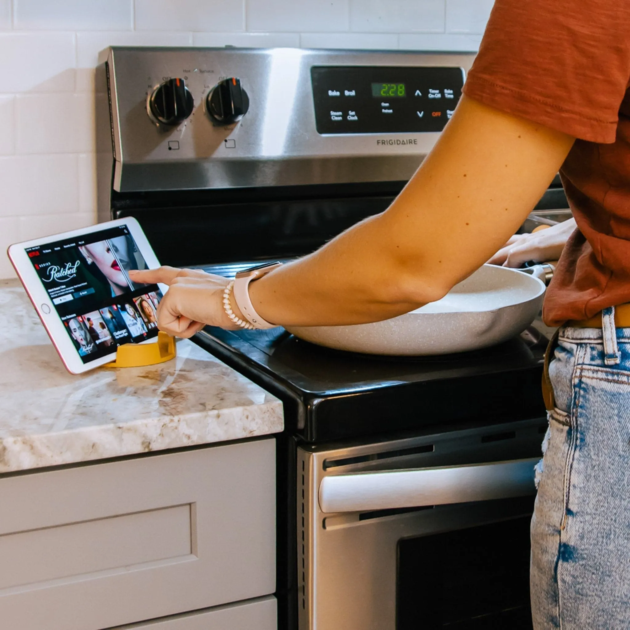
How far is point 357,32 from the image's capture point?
155cm

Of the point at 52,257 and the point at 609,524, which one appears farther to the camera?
the point at 52,257

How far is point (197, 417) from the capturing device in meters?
0.79

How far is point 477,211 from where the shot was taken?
601 millimetres

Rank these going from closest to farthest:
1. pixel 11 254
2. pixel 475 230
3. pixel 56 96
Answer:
pixel 475 230 → pixel 11 254 → pixel 56 96

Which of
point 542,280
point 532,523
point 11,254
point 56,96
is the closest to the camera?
point 532,523

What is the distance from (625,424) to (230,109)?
2.70 feet

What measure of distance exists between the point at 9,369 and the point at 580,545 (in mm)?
630

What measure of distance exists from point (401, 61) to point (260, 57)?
263mm

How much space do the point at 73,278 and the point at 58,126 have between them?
0.51 m

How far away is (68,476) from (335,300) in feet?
1.00

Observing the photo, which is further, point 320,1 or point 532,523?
point 320,1

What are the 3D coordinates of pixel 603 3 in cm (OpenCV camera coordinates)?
(19, -20, 54)

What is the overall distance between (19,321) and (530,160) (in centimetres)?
80

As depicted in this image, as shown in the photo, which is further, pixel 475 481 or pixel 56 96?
pixel 56 96

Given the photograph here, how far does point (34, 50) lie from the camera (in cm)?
134

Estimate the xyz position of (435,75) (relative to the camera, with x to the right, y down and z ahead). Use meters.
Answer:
(0.21, -0.43, 1.46)

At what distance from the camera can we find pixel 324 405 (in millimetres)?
813

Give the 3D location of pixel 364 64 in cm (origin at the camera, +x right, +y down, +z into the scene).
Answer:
(8, -43, 140)

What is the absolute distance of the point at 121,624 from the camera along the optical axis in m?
0.83

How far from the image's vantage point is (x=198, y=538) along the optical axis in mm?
835

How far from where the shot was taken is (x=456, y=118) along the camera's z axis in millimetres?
594

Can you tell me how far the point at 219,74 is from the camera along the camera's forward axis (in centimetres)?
130
